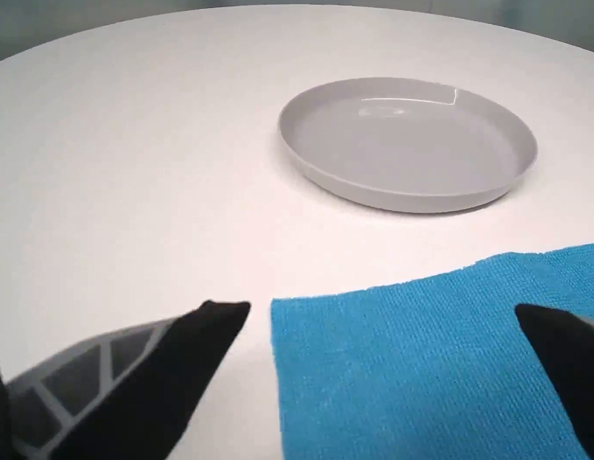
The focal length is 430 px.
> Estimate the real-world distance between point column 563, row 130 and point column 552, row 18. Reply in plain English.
Around 0.950 metres.
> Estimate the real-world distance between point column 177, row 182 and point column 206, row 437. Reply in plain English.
Around 0.165 metres.
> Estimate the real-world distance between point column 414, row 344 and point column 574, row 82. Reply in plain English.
Around 0.430 metres.
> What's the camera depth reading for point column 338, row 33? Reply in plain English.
Depth: 0.561 metres.
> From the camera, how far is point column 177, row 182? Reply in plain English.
Roughly 0.275 metres from the viewpoint.
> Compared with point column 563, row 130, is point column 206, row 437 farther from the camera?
no
